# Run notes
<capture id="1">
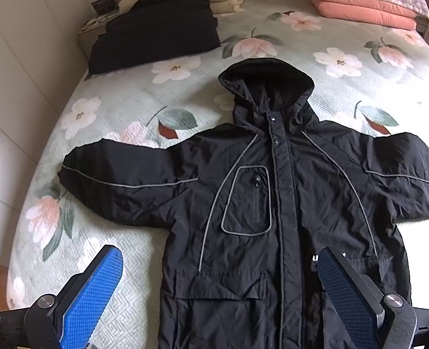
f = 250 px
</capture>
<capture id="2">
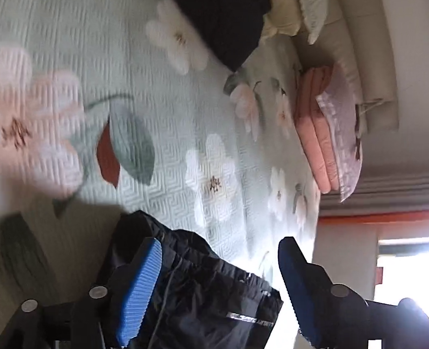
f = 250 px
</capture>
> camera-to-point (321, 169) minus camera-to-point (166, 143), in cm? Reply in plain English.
My estimate is 89.9 cm.
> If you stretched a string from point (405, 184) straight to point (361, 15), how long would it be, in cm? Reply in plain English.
Estimated: 140.2 cm.
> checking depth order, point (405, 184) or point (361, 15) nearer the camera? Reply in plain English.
Closer: point (361, 15)
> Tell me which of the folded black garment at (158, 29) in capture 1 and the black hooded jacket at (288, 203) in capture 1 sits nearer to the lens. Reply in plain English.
the black hooded jacket
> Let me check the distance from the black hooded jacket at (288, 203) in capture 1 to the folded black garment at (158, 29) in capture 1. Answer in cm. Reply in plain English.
The distance is about 84.8 cm.
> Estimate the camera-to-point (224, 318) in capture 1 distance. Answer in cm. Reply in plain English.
Looks like 43.1 cm.
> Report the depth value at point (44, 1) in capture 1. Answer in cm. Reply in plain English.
About 118.7 cm from the camera.
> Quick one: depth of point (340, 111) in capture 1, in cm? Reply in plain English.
I'd say 67.3 cm.
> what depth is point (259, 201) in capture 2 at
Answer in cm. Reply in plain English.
75.5 cm, roughly.
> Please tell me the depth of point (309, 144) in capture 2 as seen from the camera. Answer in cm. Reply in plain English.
It's roughly 122.4 cm from the lens.
